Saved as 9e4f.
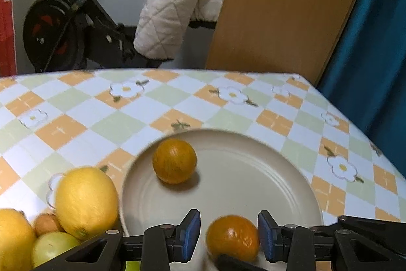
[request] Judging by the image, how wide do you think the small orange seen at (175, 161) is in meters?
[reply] 0.04
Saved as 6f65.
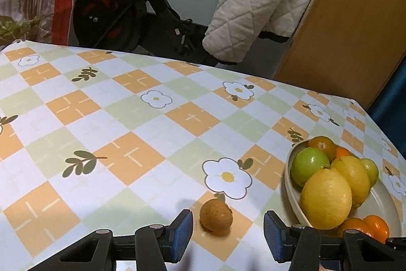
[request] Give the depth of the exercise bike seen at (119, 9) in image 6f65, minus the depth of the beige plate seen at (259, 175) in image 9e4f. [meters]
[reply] 0.61
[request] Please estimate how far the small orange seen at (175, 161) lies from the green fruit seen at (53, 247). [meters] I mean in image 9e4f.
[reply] 0.13
